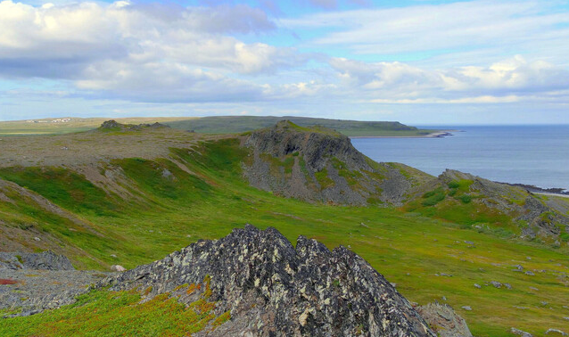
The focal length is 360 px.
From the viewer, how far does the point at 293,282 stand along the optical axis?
26.4 meters

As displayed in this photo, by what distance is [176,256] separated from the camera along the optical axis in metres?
36.5

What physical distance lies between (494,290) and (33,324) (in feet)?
256

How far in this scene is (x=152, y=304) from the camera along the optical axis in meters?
31.3

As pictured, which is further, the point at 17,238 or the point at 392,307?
the point at 17,238

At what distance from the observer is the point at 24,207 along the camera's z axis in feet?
234

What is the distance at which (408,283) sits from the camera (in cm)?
7272

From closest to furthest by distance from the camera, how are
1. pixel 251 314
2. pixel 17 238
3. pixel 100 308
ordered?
pixel 251 314 < pixel 100 308 < pixel 17 238

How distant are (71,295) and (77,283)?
25.2 feet

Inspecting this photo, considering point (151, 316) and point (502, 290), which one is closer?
point (151, 316)

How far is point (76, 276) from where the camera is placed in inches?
1788

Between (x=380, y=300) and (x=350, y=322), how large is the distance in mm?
2332

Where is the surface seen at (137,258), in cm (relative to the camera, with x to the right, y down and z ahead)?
(-2809, 1727, 6860)

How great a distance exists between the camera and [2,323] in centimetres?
2975

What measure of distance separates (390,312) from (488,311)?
52.5 metres

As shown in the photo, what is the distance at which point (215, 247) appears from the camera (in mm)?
34811

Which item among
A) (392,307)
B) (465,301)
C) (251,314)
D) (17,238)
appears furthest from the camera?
(465,301)

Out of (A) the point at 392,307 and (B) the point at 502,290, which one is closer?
(A) the point at 392,307

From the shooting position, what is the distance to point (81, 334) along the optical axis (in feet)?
88.0

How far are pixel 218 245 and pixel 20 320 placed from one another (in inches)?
695

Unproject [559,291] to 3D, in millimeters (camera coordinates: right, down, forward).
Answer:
(56327, 25318, 75385)

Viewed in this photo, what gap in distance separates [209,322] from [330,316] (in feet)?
34.9

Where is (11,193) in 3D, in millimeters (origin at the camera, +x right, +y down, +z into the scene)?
(-57080, 5269, 74653)
